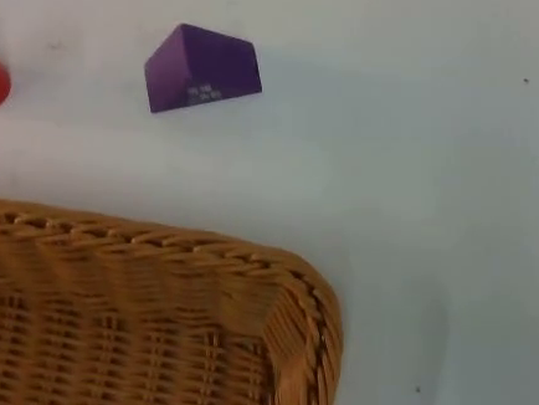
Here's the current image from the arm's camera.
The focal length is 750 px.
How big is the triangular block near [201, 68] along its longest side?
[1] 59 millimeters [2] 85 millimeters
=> 1
